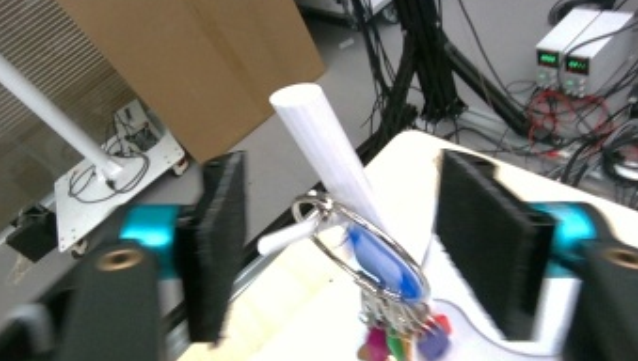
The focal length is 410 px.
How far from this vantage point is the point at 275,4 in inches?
63.07

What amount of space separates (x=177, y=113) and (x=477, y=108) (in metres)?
1.108

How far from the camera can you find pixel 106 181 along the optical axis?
1849mm

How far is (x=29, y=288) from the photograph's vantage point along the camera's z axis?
169.0 cm

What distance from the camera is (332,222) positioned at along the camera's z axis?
7.65 inches

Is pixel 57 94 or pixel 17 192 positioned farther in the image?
pixel 17 192

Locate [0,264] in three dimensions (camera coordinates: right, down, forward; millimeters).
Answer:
(-1547, 408, 1922)

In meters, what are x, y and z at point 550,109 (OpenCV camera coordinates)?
(0.688, -0.211, 1.236)

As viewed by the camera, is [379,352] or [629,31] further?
[629,31]

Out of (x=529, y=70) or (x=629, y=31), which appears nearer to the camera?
(x=629, y=31)

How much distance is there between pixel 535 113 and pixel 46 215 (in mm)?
2006

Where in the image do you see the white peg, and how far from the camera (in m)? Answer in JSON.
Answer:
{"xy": [328, 151], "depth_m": 0.168}

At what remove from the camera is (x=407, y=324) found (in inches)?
10.36

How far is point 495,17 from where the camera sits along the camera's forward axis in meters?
1.680

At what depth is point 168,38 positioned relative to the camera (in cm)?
143.6

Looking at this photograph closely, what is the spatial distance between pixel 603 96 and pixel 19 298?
2267 millimetres

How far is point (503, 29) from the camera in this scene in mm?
1616

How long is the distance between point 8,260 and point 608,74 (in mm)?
2545
